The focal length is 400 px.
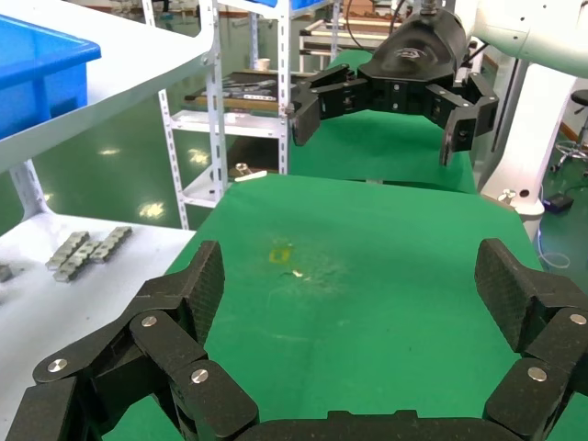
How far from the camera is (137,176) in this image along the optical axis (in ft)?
8.40

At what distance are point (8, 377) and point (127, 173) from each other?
2.18 meters

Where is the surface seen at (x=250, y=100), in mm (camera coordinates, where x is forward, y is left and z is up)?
(1538, 163, 455)

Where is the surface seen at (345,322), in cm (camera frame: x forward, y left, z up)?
(53.4, -7.1, -13.8)

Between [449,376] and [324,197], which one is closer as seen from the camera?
[449,376]

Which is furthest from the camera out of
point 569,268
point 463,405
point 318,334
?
point 569,268

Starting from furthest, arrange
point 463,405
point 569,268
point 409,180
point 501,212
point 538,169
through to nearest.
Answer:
point 569,268
point 538,169
point 409,180
point 501,212
point 463,405

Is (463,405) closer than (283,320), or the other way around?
(463,405)

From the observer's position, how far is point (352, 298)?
575mm

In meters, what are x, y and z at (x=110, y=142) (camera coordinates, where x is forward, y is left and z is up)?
(3.027, 1.338, 0.568)

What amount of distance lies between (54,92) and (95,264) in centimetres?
50.4

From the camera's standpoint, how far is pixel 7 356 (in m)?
0.62

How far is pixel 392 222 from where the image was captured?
2.447 ft

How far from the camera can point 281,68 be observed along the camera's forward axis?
125.5 cm

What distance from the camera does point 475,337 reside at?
513 millimetres

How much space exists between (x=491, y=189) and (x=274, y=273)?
1.47 m

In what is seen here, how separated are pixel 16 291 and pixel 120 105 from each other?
48.0 centimetres

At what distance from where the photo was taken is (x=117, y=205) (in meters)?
2.28

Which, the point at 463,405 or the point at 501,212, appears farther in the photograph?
the point at 501,212

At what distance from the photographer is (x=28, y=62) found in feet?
1.11

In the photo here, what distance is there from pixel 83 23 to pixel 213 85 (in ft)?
0.68

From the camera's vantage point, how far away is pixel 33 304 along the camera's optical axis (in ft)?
2.35

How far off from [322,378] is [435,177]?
101.0cm
